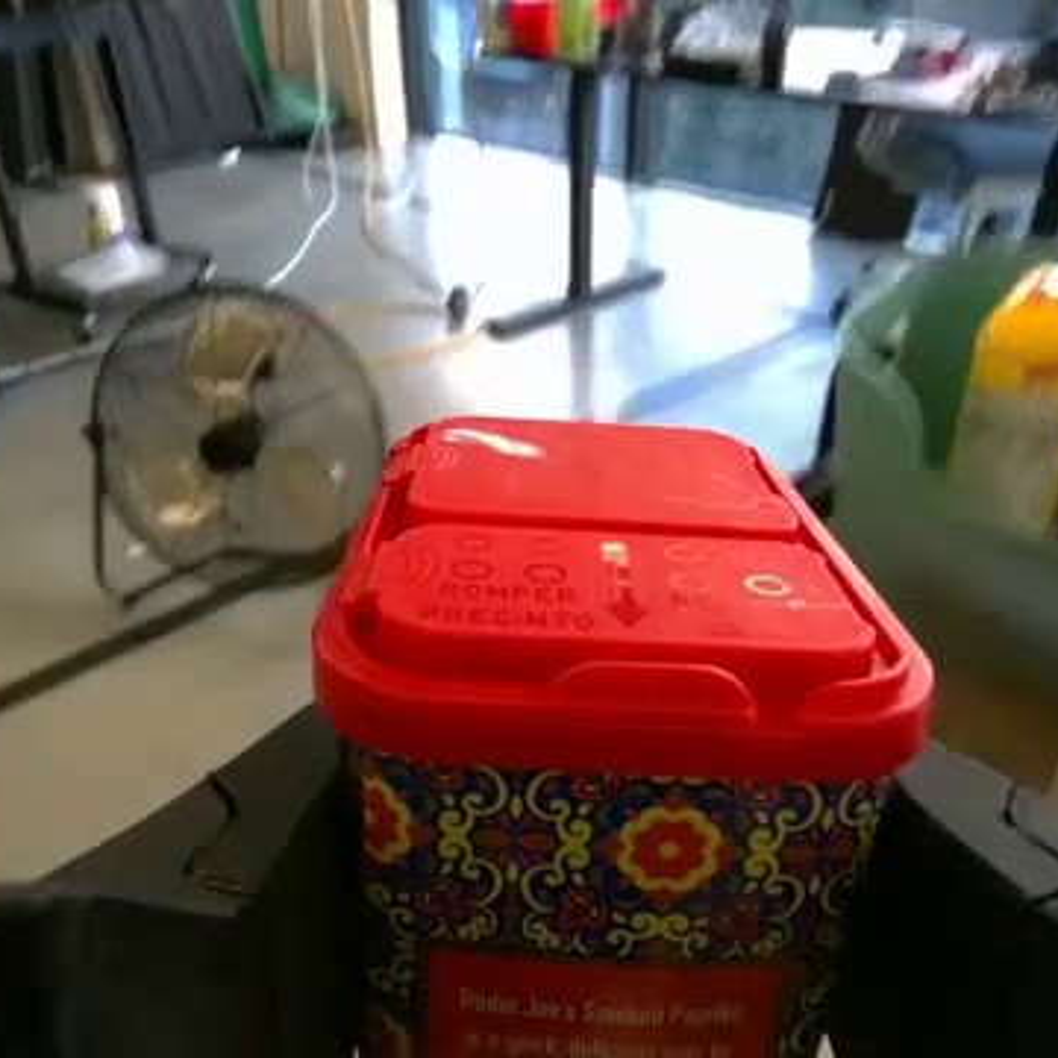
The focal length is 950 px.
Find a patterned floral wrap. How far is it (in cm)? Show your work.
Location: (668, 844)
Opposite edges: (368, 902), (837, 931)
Apparent span = √((837 - 368)² + (931 - 902)²) = 470 px
Actual span ≈ 3.6 cm
Distance = focal length × actual span / apparent span = 950 × 3.6 / 470 = 7.3 cm
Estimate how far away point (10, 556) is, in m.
1.97
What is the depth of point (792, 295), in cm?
314.6
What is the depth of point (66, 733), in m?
1.55
